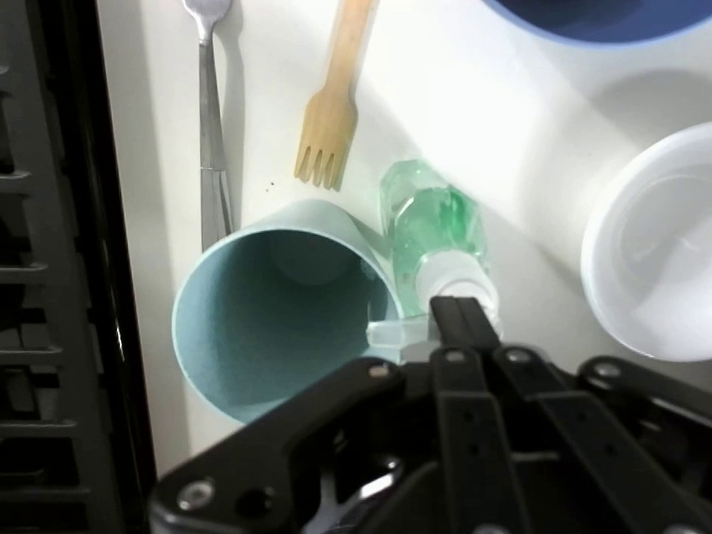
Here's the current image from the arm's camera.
true distance the pale grey-green tumbler at [277, 318] to the wooden fork at [330, 118]: 4.6 inches
true distance the white bowl at [703, 244] to the surface at [703, 385]: 4.0 inches
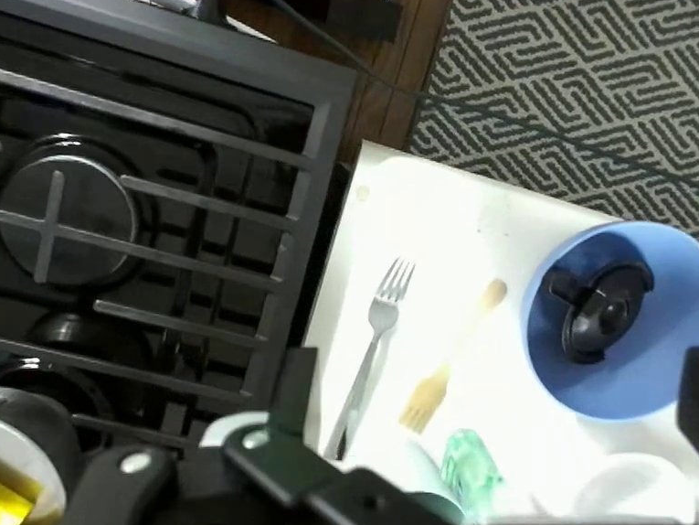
true distance the surface at [478, 88] to the wooden fork at [425, 399]: 42.4 inches
true distance the cup at [429, 482] to the metal fork at [379, 319]: 5.9 inches
